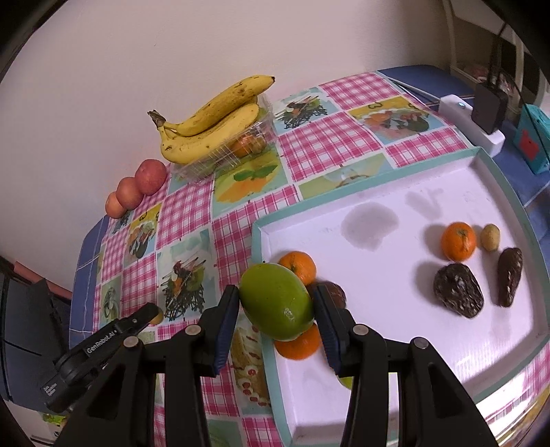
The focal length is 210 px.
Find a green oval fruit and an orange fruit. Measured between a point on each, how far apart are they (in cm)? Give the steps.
Green oval fruit: pixel (275, 301), depth ≈ 10.7 cm
Orange fruit: pixel (455, 241), depth ≈ 12.7 cm
Gap in the image plane ≈ 15.3 cm
Depth gap = 12.7 - 10.7 = 2.0 cm
Distance = √(gap in the image plane² + depth gap²) = √(15.3² + 2.0²) = 15.4 cm
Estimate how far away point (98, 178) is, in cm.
42.4
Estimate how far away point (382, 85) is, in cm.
27.9
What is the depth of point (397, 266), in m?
0.167
